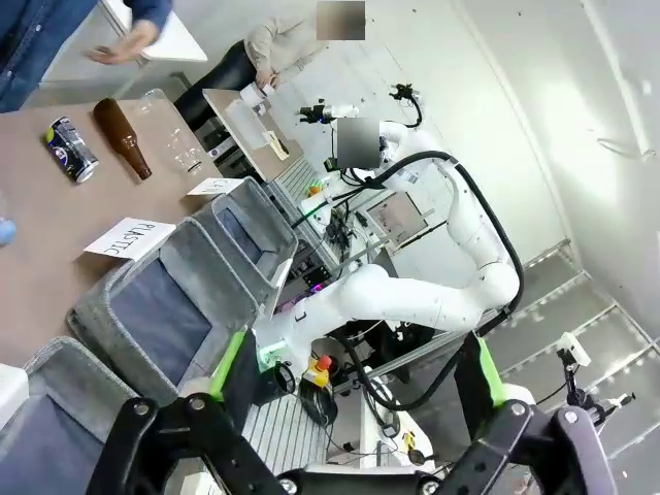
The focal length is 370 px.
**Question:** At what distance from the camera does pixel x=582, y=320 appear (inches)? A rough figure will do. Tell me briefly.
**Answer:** Relative to the camera, pixel x=582, y=320 sits at a depth of 109 inches.

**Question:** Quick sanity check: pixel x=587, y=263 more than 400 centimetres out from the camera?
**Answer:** nope

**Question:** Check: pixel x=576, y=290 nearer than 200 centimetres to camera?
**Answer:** nope

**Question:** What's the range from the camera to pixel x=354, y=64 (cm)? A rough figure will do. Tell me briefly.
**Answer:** From the lens, pixel x=354, y=64 is about 281 centimetres away.

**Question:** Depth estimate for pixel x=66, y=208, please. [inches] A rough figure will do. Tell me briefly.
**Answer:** Pixel x=66, y=208 is at a depth of 19 inches.

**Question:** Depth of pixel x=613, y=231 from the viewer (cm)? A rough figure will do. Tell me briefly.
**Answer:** The distance from the camera to pixel x=613, y=231 is 233 centimetres.

